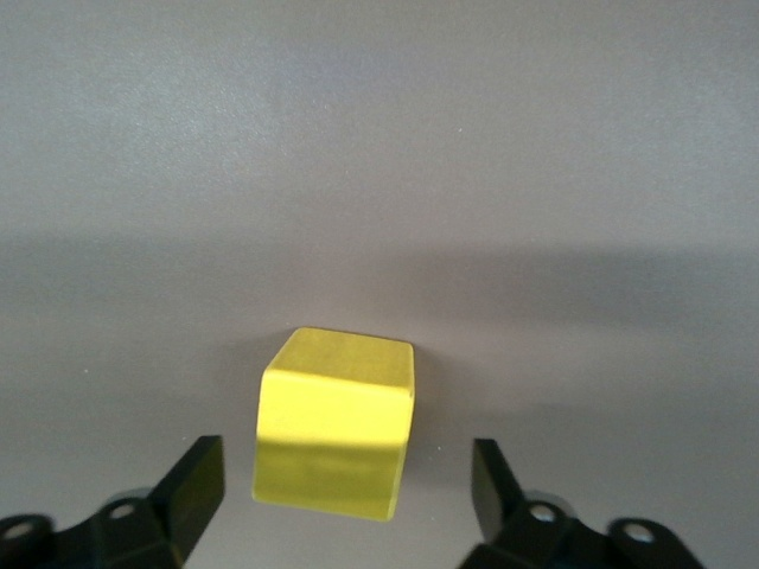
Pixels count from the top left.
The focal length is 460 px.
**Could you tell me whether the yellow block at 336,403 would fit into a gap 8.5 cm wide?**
yes

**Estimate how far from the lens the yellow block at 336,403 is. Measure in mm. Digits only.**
149

